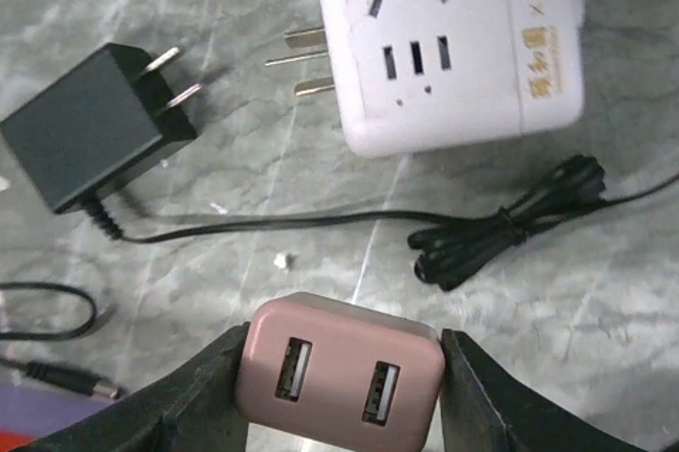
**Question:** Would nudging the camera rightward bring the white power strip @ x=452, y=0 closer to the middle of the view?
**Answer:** yes

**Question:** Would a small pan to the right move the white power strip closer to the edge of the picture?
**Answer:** no

